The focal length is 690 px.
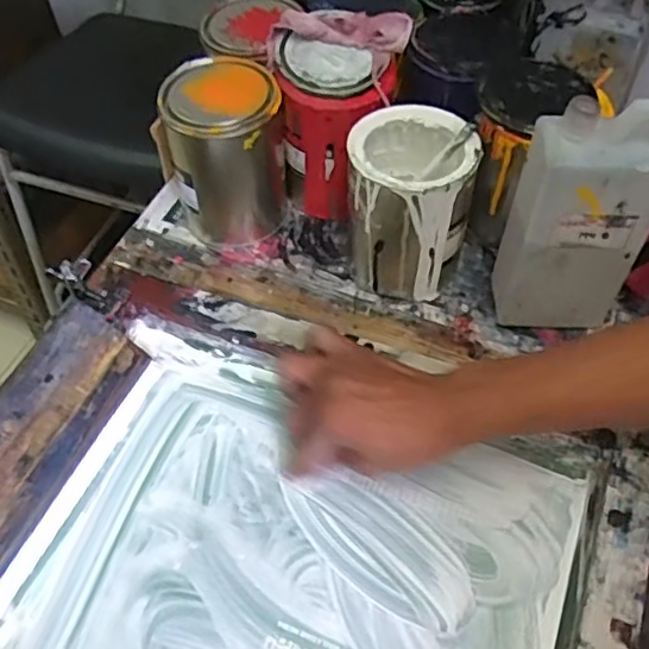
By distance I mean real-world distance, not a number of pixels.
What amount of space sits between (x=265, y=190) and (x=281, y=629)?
0.388 metres

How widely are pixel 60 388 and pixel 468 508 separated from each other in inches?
12.44

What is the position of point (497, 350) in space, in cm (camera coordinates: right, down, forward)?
(15.4, 2.2, 61.1)

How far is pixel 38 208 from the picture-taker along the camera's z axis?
1207 millimetres

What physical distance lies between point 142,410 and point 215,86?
0.289 meters

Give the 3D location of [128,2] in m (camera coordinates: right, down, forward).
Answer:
(-0.308, -0.506, 1.060)

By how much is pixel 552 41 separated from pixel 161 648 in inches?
22.54

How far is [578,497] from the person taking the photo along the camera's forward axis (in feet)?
1.587

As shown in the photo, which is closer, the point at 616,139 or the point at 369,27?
the point at 616,139

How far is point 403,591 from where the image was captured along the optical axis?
465mm

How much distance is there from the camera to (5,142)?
95.1 centimetres

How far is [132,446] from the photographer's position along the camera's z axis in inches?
21.87

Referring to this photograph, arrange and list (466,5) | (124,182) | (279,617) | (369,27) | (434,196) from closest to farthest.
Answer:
(279,617) < (434,196) < (369,27) < (466,5) < (124,182)

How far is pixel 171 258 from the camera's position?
679mm

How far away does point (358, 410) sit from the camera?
1.484 feet

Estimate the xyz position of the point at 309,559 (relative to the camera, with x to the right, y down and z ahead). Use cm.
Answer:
(-1.0, 16.3, 48.5)

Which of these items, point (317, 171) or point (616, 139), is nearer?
point (616, 139)

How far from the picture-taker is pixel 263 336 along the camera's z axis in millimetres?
558

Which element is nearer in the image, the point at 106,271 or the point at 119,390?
the point at 119,390

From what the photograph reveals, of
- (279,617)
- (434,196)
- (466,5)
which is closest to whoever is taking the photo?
(279,617)

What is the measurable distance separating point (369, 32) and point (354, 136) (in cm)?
11.5

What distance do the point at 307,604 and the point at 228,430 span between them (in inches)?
5.84

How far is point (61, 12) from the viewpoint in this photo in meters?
1.231
